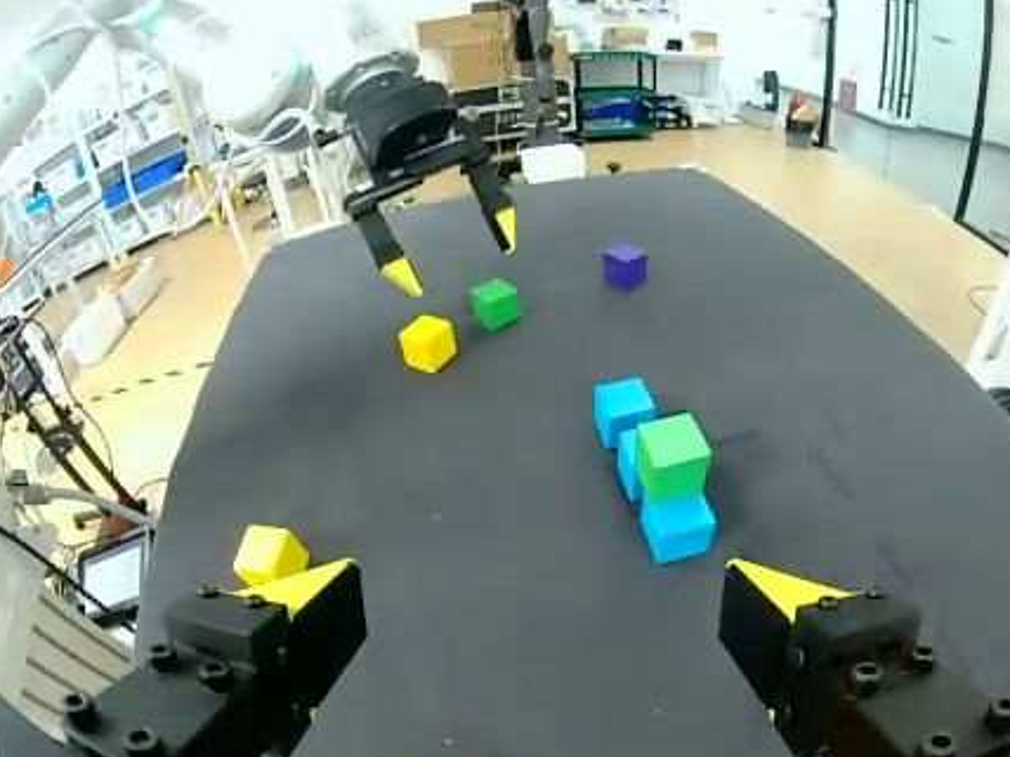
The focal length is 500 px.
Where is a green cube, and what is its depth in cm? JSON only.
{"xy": [673, 456], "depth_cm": 22.8}
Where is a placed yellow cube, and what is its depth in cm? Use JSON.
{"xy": [270, 553], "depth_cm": 22.6}
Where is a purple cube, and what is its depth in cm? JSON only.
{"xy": [626, 262], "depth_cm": 43.7}
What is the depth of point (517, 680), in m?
0.206
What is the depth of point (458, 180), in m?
2.983
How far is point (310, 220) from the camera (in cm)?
255.1
